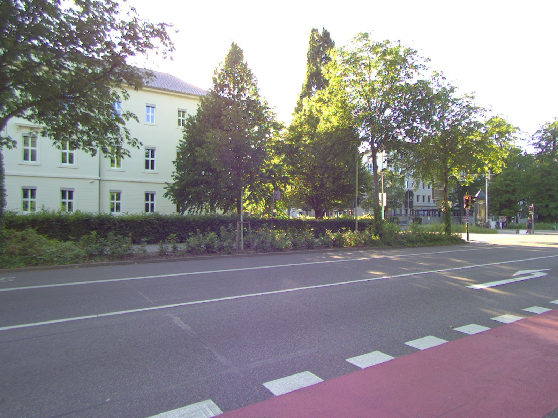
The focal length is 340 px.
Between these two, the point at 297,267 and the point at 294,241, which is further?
the point at 294,241

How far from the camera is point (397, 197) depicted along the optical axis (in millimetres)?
63358

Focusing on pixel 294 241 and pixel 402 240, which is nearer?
pixel 294 241

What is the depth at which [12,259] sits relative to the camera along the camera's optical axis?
383 inches

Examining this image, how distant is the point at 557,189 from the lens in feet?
178

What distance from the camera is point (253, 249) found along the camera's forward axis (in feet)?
47.0

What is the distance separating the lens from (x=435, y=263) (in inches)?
416

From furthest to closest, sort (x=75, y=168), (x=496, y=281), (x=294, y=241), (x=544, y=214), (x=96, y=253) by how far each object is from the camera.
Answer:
(x=544, y=214) > (x=75, y=168) > (x=294, y=241) > (x=96, y=253) > (x=496, y=281)

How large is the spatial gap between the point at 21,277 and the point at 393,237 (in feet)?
56.7

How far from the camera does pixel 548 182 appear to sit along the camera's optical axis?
2183 inches

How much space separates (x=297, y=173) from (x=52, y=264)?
1984 cm

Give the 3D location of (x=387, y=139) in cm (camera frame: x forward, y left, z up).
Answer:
(1788, -551, 344)

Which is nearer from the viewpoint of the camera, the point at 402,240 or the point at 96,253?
the point at 96,253

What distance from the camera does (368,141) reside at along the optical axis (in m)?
18.4

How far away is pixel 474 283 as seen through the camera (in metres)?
7.56

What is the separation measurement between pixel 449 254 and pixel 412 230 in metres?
7.66

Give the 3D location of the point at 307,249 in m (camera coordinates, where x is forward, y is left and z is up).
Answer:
(15.61, -1.27, -1.75)

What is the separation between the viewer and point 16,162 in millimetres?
26078

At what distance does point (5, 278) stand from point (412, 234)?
18955 millimetres

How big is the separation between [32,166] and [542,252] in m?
32.9

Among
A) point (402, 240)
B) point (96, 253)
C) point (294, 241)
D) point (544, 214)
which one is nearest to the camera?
point (96, 253)

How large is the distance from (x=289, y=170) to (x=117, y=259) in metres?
14.6

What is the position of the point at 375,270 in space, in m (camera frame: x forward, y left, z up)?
(9.29, -2.57, -1.58)
